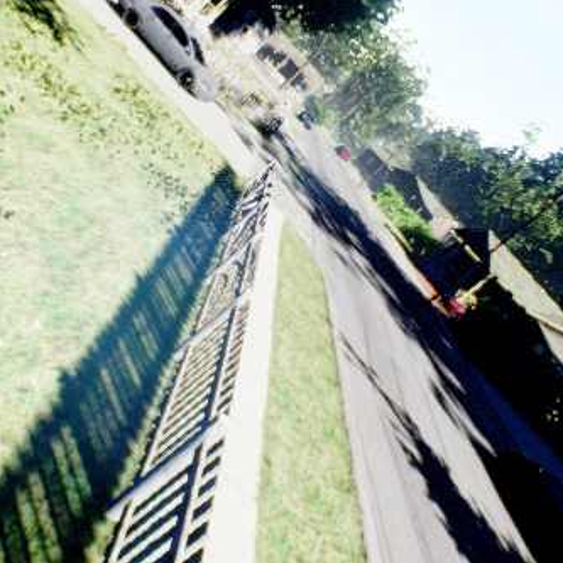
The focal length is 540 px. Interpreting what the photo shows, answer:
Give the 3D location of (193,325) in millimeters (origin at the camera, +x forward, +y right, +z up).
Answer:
(7851, -1256, -554)

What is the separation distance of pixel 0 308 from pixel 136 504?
216 cm

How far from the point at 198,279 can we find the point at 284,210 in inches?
388

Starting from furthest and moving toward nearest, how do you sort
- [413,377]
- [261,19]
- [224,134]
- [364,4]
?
[261,19] → [364,4] → [224,134] → [413,377]

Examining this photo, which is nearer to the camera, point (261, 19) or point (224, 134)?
point (224, 134)

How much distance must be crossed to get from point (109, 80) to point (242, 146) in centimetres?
882

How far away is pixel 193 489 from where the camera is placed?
4013 millimetres

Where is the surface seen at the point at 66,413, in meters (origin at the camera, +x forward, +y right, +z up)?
(5.07, -1.93, -1.12)

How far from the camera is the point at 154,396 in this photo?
6270mm

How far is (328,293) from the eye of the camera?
15.5m

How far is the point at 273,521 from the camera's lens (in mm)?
6442

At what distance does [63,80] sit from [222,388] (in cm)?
791

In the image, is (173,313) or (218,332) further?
(173,313)

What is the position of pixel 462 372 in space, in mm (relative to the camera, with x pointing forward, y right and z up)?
(25672, 8088, -3832)

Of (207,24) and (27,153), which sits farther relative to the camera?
(207,24)

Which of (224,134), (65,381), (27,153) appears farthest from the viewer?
(224,134)

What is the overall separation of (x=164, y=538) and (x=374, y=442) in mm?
7591

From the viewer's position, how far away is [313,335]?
38.9 ft

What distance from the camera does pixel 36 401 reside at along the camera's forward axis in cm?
487

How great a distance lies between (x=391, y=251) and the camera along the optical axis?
39568 millimetres

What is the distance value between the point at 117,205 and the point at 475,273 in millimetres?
51884

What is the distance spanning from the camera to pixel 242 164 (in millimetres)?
18491

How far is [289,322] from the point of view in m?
11.2
